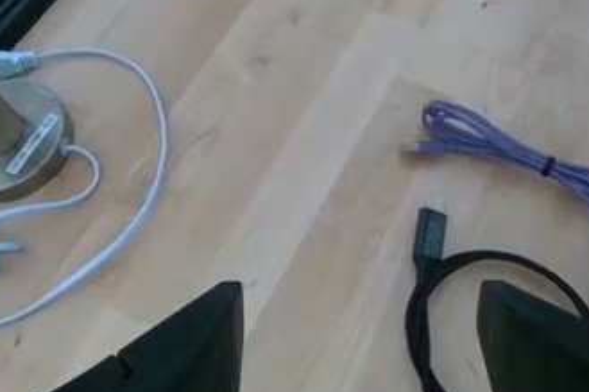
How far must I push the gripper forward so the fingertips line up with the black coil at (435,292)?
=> 23.4 cm
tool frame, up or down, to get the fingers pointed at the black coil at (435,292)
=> down
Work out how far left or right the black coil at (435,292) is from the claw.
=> 7.3 cm right
